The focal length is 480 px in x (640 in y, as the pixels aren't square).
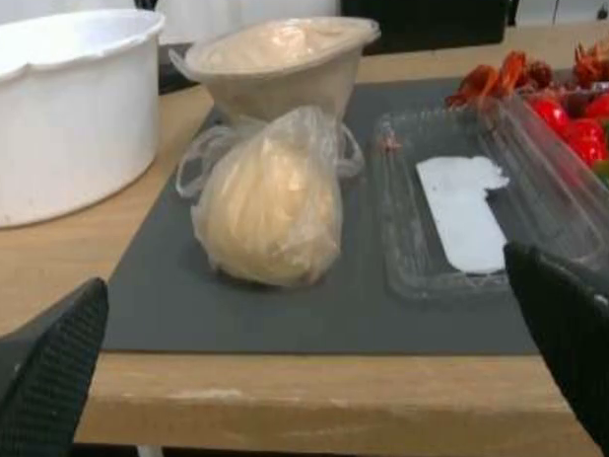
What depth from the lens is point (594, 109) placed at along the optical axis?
15.20 inches

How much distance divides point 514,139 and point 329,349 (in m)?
0.208

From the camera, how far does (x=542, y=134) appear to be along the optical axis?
0.331m

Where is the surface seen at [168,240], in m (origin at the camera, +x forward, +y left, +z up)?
(0.317, 0.093, -0.006)

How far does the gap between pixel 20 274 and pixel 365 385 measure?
0.762 ft

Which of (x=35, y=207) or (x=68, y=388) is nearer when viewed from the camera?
(x=68, y=388)

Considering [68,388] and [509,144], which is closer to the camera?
[68,388]

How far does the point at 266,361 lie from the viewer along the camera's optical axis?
0.741ft

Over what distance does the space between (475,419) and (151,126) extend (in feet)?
1.045

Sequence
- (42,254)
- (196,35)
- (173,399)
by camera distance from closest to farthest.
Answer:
(173,399) → (42,254) → (196,35)

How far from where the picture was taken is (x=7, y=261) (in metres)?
0.313

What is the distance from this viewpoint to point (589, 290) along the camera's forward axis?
0.296ft

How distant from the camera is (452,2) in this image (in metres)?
0.673

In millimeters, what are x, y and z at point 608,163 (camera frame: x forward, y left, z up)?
(309, -185, 30)

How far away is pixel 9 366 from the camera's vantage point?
0.078 meters

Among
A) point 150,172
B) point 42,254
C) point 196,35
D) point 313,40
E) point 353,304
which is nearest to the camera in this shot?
point 353,304

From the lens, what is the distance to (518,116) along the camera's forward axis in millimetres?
367

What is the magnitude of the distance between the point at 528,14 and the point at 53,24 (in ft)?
8.775

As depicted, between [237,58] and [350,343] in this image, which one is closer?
[350,343]

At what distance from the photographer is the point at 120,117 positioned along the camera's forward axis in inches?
14.29

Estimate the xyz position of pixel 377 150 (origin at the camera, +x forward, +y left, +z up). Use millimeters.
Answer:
(392, -58, 47)

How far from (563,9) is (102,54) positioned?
2.843m

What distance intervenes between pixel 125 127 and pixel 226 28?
17.94 inches
